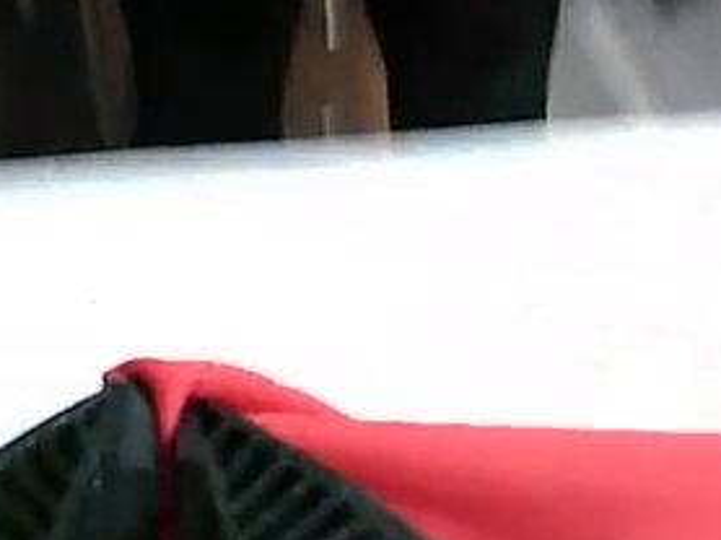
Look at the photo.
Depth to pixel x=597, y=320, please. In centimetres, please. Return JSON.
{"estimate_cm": 53.1}
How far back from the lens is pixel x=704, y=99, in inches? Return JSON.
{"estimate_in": 69.6}
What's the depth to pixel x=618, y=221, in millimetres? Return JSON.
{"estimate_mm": 574}
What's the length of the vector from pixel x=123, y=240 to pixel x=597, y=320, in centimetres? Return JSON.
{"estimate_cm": 22.3}
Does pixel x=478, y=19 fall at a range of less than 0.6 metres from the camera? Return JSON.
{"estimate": false}
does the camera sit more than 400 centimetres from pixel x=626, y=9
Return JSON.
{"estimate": false}
